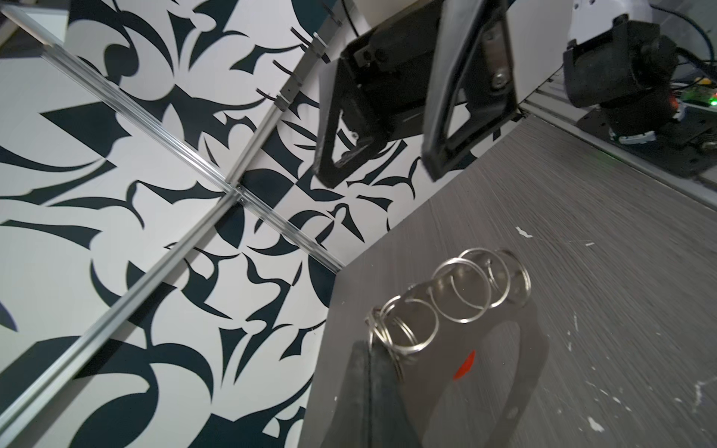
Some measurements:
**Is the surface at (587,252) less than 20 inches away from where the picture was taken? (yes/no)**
yes

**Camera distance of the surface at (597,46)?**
around 11.6 inches

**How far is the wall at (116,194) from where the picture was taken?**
around 22.2 inches

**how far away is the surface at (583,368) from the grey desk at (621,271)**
around 4.3 inches

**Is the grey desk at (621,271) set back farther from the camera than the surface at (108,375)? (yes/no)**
no

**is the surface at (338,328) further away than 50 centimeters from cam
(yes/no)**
yes

